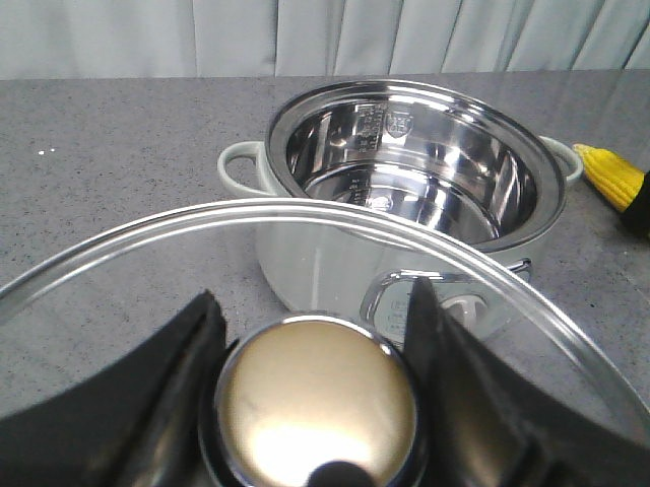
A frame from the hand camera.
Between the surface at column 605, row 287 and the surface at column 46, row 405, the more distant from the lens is the surface at column 605, row 287.
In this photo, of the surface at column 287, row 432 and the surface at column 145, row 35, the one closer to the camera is the surface at column 287, row 432.
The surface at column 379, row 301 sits 32.2 cm from the camera.
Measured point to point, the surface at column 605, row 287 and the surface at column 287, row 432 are 49.2 cm apart.
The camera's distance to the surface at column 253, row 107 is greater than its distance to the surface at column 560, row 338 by 51.7 cm.
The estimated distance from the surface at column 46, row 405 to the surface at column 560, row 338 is 15.5 cm.
